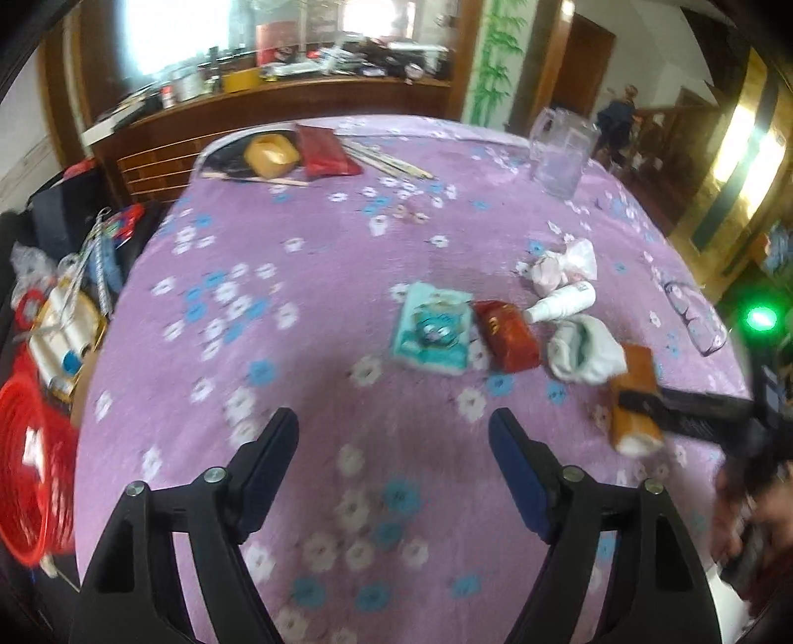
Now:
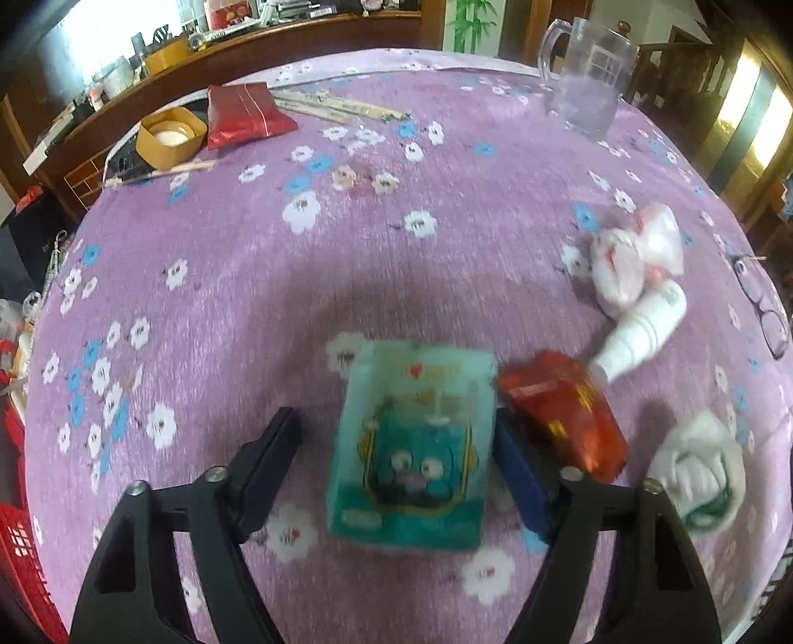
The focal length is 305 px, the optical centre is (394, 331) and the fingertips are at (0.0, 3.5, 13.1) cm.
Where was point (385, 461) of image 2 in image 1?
[422, 328]
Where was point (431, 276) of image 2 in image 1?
[443, 265]
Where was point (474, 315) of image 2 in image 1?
[464, 285]
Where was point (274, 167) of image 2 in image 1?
[352, 196]
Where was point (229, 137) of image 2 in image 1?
[319, 169]
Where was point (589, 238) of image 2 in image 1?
[536, 258]
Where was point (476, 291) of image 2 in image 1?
[466, 275]
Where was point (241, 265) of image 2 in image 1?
[341, 246]
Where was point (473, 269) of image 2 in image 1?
[466, 265]
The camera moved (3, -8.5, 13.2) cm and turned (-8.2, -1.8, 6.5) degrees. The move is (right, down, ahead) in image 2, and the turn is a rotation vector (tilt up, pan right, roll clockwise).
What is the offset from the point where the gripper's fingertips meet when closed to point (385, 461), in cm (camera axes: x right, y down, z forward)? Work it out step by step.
In image 1: (422, 328)
Lens distortion: small
Corrected for the turn = (422, 328) rotated by (8.2, 1.8, -6.5) degrees = (429, 280)
Shift in y = 280 - 461 = -181 px
Pixels from centre = 280 - 331 = -51 px
Depth = (focal length · move down - pixels from centre · move ahead) / shift = (305 · (-8.5) - (-51) · 13.2) / (-181) = (-2592.5 - (-673.2)) / (-181) = -1919.3 / (-181) = 10.6 cm
Right of the camera ≈ -0.3 cm
Down from the camera ≈ 4.8 cm
From the fingertips = (right, down, depth) - fingertips = (-0.3, 4.8, 10.6) - (0.0, 3.5, 13.1) = (-0.3, 1.3, -2.5) cm
Is that point where the fingertips would close? maybe
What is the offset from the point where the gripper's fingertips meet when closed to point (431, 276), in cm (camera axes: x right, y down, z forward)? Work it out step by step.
In image 1: (443, 265)
Lens distortion: small
Corrected for the turn = (443, 265) rotated by (8.2, 1.8, -6.5) degrees = (445, 211)
Shift in y = 211 - 276 = -65 px
Pixels from centre = 211 - 331 = -120 px
Depth = (focal length · move down - pixels from centre · move ahead) / shift = (305 · (-8.5) - (-120) · 13.2) / (-65) = (-2592.5 - (-1584)) / (-65) = -1008.5 / (-65) = 15.5 cm
Right of the camera = (x - centre x) · depth / focal length = (431 - 394) · 15.5 / 305 = 1.9 cm
Down from the camera = (y - centre y) · depth / focal length = (276 - 331) · 15.5 / 305 = -2.8 cm
From the fingertips = (right, down, depth) - fingertips = (1.9, -2.8, 15.5) - (0.0, 3.5, 13.1) = (1.9, -6.3, 2.4) cm
Is that point where the fingertips would close? no
